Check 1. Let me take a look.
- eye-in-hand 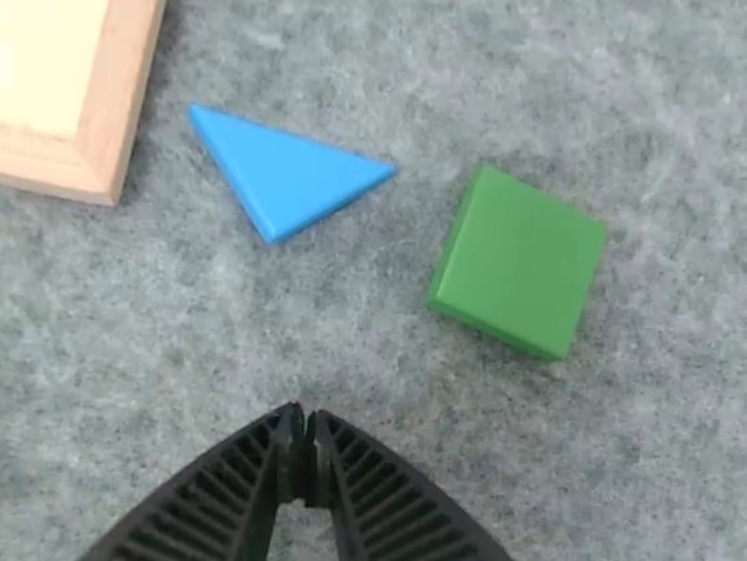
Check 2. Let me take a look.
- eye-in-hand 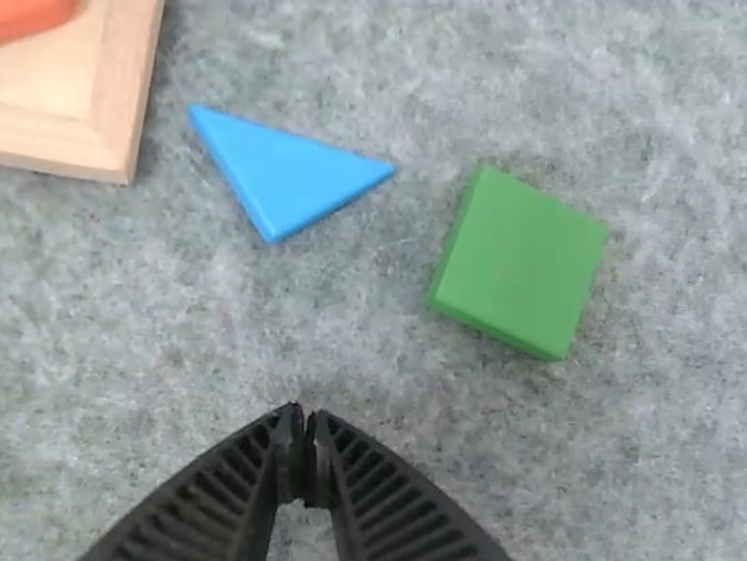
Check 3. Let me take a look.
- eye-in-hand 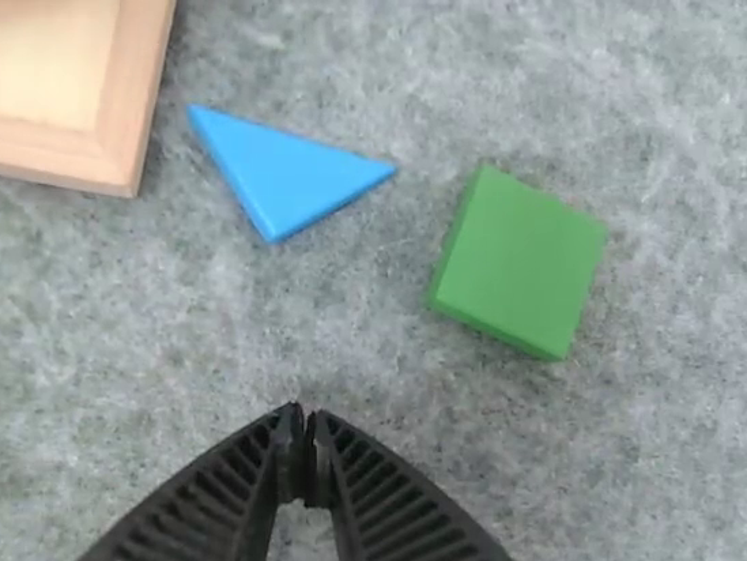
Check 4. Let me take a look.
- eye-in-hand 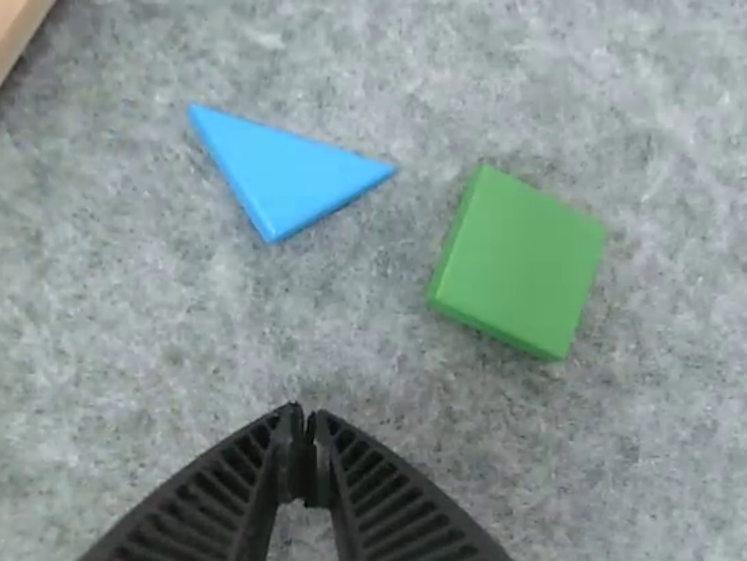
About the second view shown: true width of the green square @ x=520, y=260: 36mm
